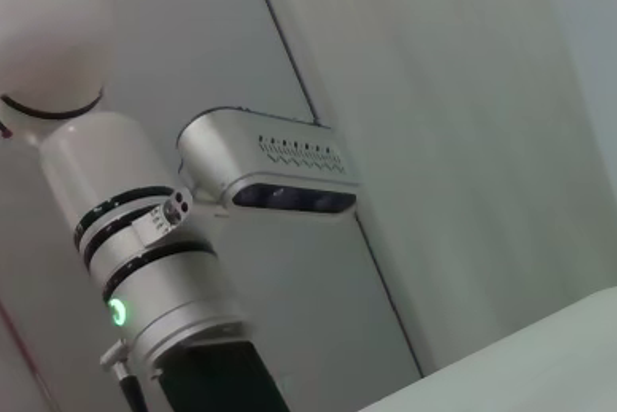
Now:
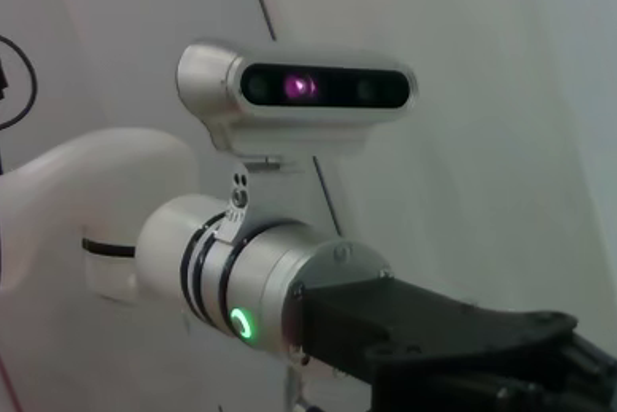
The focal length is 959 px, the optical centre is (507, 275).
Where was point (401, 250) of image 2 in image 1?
[398, 175]
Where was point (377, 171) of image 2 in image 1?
[367, 94]
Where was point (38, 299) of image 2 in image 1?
[36, 247]
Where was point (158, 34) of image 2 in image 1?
out of view
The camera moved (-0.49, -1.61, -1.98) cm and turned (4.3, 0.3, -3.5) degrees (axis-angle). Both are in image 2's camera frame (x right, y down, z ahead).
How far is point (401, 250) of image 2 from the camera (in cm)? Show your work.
In image 1: (398, 175)
Lens distortion: small
Without the rotation = (398, 175) rotated by (-4.3, -0.3, 3.5) degrees = (398, 241)
Disparity in y = 241 - 250 = -9 px, too small to triangulate
Depth ≈ 163.6 cm
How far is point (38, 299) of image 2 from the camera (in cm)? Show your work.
In image 1: (36, 247)
Lens distortion: too large to triangulate
Depth ≈ 173.4 cm
